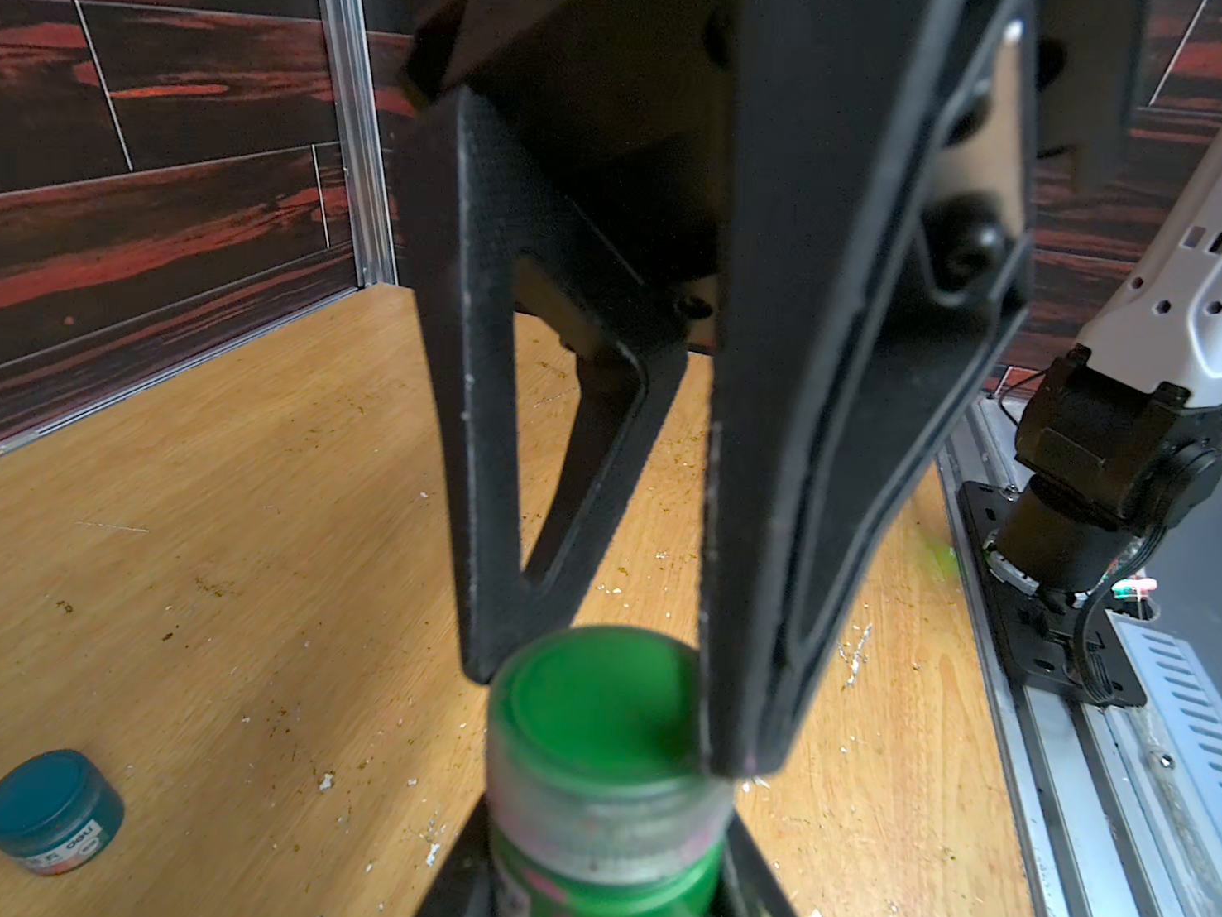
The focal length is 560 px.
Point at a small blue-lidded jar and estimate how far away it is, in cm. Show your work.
Location: (51, 816)
Edges: (11, 772), (94, 855)
Size in the image = sqrt((94 - 11)**2 + (855 - 772)**2) = 117 px
Physical size ~ 4.3 cm
Distance = focal length * physical size / size in the image = 560 * 4.3 / 117 = 20.6 cm
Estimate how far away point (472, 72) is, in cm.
7.4
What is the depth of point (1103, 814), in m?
0.28
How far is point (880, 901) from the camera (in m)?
0.24
